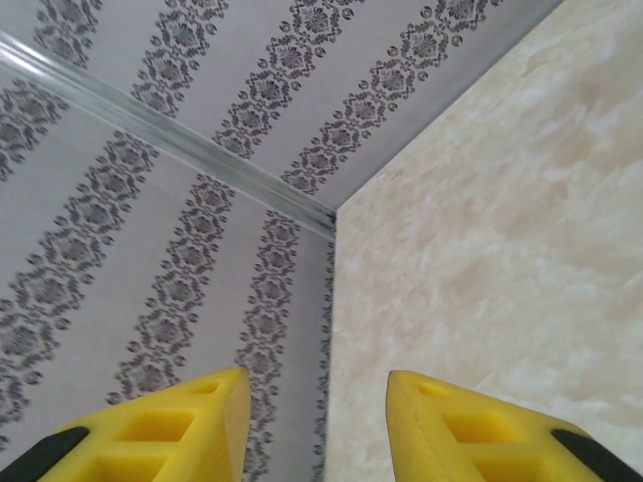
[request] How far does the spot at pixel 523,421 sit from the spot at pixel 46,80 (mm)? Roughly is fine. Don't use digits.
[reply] Six hundred ninety-eight millimetres.
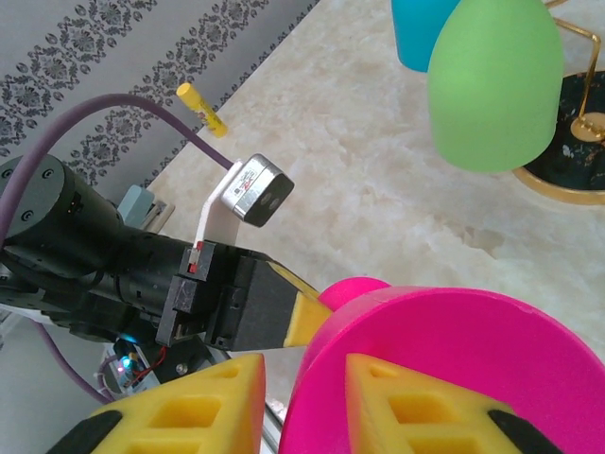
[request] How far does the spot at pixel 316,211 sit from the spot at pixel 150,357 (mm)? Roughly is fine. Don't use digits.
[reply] Two hundred eighty-seven millimetres.
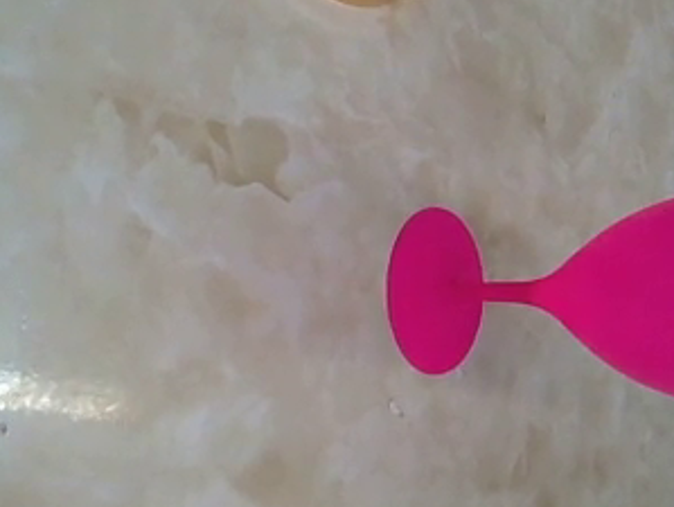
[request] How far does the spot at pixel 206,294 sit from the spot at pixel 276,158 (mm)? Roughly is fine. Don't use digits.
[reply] Fifty-nine millimetres.
